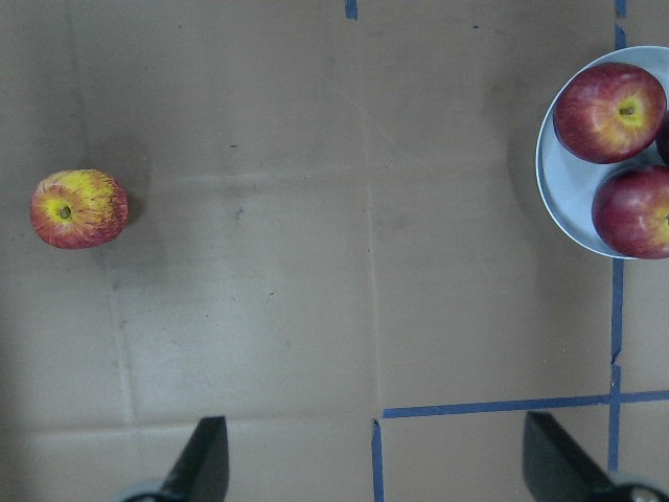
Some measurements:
> How much distance lies between the spot at pixel 349,421 and the spot at pixel 610,169, point to point?
[A] 0.339 metres
[B] 0.220 metres
[C] 0.093 metres
[D] 0.143 metres
[A]
> Determine the distance from the spot at pixel 615,96 to the spot at pixel 641,317.
[A] 0.354 metres
[B] 0.222 metres
[C] 0.564 metres
[B]
> I need the actual distance from the spot at pixel 191,290 to the spot at pixel 377,47, not the on-screen one.
[A] 0.161 metres
[B] 0.282 metres
[B]
> What distance separates the spot at pixel 615,96 from the camera?
[A] 0.366 metres
[B] 0.191 metres
[C] 0.100 metres
[D] 0.701 metres
[A]
> How far does the camera sit from the spot at pixel 377,47?
[A] 0.225 metres
[B] 0.118 metres
[C] 0.430 metres
[D] 0.822 metres
[C]
> how far away is the spot at pixel 310,263 from the camera in this shot
[A] 0.460 metres
[B] 0.768 metres
[A]
> Please verify whether the lens is less than 0.9 metres from the spot at pixel 641,317.
[A] Yes
[B] No
[A]
> please estimate depth for the spot at pixel 610,169
[A] 0.238 metres
[B] 0.429 metres
[C] 0.132 metres
[B]
